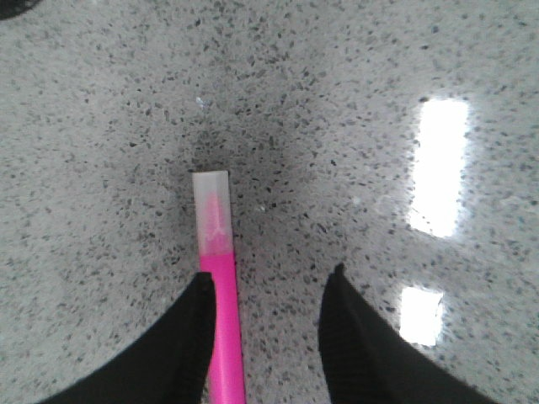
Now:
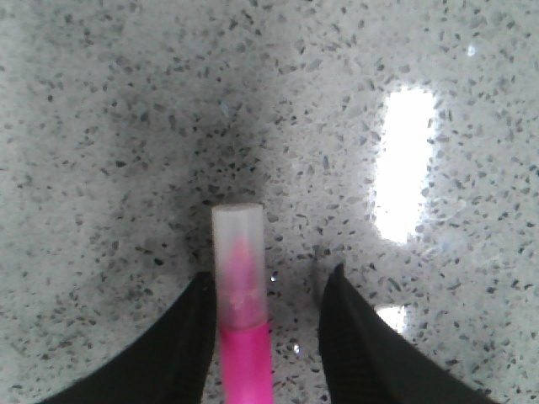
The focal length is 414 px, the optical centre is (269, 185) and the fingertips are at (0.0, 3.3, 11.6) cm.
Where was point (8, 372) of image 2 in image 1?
[56, 294]
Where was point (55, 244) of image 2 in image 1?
[89, 201]
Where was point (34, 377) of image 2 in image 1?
[74, 297]
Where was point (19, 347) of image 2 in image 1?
[64, 275]
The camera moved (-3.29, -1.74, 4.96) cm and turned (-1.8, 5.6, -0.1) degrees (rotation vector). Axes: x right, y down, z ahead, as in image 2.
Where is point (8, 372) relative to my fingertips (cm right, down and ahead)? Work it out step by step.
Match in image 1: (56, 294)
Lens distortion: small
With the camera's turn undone = (56, 294) rotated by (1.8, -5.6, 0.1) degrees = (4, 286)
Disparity in y = 286 - 372 = -86 px
Pixels from centre = 286 - 185 = 101 px
Depth = (focal length × move down - pixels from centre × move ahead) / disparity = (414 × (-1.74) - 101 × 4.96) / (-86) = (-720.36 - 500.96) / (-86) = -1221.32 / (-86) = 14.2 cm
Right of the camera = (x - centre x) × depth / focal length = (8 - 269) × 14.2 / 414 = -9.0 cm
Down from the camera = (y - centre y) × depth / focal length = (372 - 185) × 14.2 / 414 = 6.4 cm
From the fingertips = (right, down, depth) - fingertips = (-9.0, 6.4, 14.2) - (0.0, 3.3, 11.6) = (-9.0, 3.1, 2.6) cm
Between the fingers? no
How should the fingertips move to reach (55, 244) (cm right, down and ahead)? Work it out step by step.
Match in image 1: (89, 201)
Lens distortion: small
With the camera's turn undone = (89, 201) rotated by (1.8, -5.6, 0.1) degrees = (39, 188)
Disparity in y = 188 - 244 = -56 px
Pixels from centre = 188 - 185 = 3 px
Depth = (focal length × move down - pixels from centre × move ahead) / disparity = (414 × (-1.74) - 3 × 4.96) / (-56) = (-720.36 - 14.88) / (-56) = -735.24 / (-56) = 13.1 cm
Right of the camera = (x - centre x) × depth / focal length = (55 - 269) × 13.1 / 414 = -6.8 cm
Down from the camera = (y - centre y) × depth / focal length = (244 - 185) × 13.1 / 414 = 1.9 cm
From the fingertips = (right, down, depth) - fingertips = (-6.8, 1.9, 13.1) - (0.0, 3.3, 11.6) = (-6.8, -1.4, 1.5) cm
Between the fingers? no
